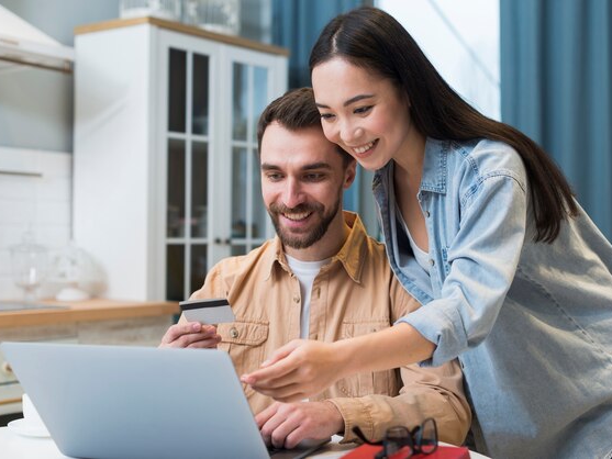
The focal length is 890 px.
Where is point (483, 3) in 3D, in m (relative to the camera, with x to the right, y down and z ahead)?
(0.75, -0.95, 3.76)

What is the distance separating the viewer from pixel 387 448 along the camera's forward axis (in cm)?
111

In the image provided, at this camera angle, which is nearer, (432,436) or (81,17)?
(432,436)

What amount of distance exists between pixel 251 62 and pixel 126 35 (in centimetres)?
61

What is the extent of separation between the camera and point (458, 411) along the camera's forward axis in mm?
1570

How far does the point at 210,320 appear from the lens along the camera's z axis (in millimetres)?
1434

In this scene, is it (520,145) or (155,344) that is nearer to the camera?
(520,145)

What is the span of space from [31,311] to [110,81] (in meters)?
1.08

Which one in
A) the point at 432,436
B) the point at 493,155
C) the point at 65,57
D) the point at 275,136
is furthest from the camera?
the point at 65,57

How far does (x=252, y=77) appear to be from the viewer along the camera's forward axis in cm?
394

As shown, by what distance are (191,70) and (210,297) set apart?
1982 mm

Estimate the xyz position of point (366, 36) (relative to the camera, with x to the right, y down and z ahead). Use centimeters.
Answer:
(10, -31, 145)

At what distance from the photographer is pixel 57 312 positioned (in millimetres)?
2960

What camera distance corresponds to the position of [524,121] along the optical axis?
11.4ft

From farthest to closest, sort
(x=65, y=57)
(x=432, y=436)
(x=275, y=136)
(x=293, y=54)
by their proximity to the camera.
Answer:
(x=293, y=54), (x=65, y=57), (x=275, y=136), (x=432, y=436)

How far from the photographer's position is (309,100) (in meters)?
1.85

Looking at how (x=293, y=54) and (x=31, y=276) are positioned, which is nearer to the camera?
(x=31, y=276)

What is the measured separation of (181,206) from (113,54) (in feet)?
2.19

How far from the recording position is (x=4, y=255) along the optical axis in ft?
11.5

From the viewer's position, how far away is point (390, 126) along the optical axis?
4.79 feet

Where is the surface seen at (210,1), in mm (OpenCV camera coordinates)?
(-423, -1010, 3952)

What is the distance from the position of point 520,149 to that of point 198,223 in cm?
242

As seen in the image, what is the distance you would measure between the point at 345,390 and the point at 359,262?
0.93 ft
